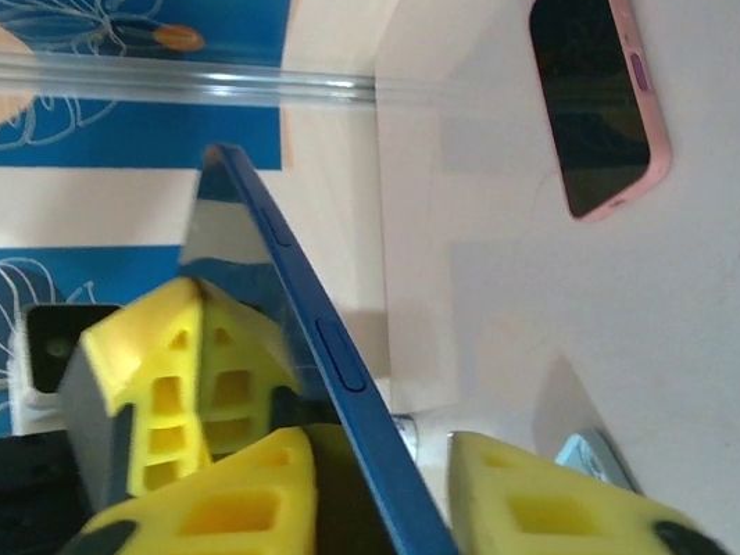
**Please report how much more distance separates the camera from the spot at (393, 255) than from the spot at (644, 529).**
65.4 cm

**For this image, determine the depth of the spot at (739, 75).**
20.7 cm

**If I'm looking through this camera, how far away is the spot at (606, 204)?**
27.7 cm

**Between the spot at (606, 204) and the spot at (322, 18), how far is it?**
51.4 cm

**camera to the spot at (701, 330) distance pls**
23.1 cm

